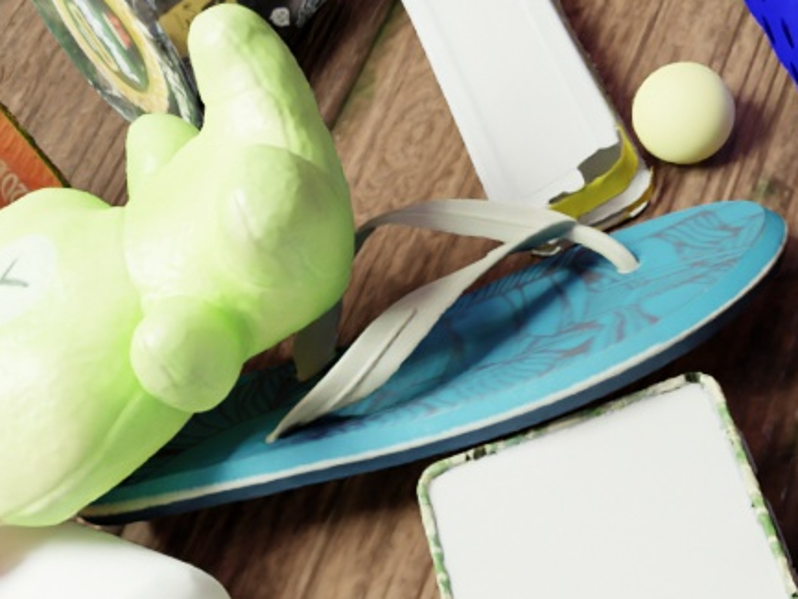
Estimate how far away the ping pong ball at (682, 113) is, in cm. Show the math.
Edge pixels: (630, 113), (735, 113)
Real span: about 4.2 cm
Apparent span = 735 - 630 = 105 px
Focal length: about 1690 px
Depth = focal length * real span / apparent span = 1690 * 4.2 / 105 = 67.6 cm
